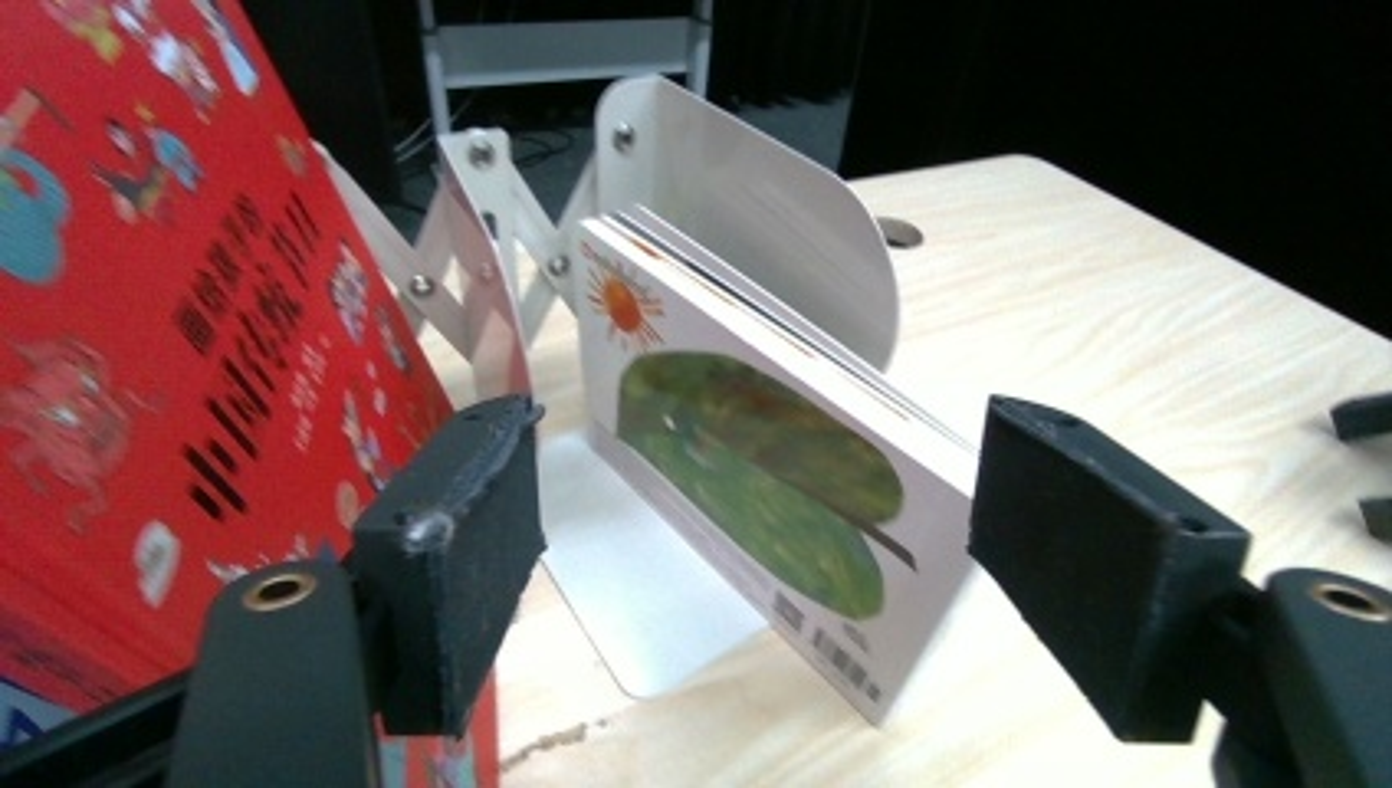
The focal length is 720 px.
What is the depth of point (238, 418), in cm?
13.7
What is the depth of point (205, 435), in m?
0.124
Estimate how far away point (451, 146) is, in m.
0.242
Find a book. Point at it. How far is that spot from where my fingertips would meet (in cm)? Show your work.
Where the fingertips would meet: pixel (756, 441), depth ≈ 11.4 cm
Book: pixel (805, 474), depth ≈ 22.7 cm
Forward = object depth - fingertip depth = 22.7 - 11.4 = 11.3 cm
Right of the fingertips ≈ 2.5 cm
Down from the fingertips ≈ 1.8 cm
Straight-line distance = √(forward² + right² + down²) = √(11.3² + 2.5² + 1.8²) = 11.7 cm
